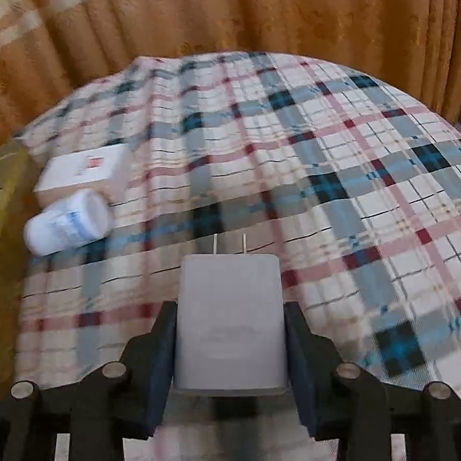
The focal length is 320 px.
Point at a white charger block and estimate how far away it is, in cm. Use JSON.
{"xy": [231, 351], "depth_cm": 10.3}
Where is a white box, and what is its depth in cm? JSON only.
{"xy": [103, 170], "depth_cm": 21.5}
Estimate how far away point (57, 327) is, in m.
0.174
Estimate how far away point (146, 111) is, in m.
0.287
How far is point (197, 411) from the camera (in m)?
0.132
